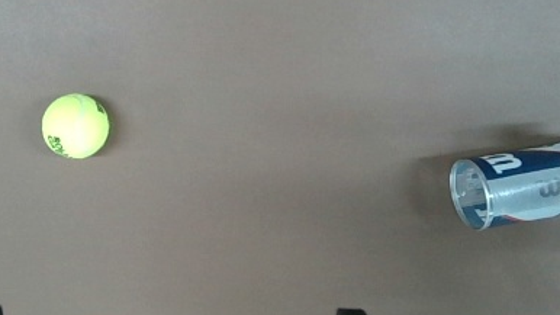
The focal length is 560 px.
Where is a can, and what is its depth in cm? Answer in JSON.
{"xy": [537, 183], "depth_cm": 53.5}
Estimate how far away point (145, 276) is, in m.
0.644
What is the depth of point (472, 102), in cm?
62.6
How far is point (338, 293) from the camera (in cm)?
65.1
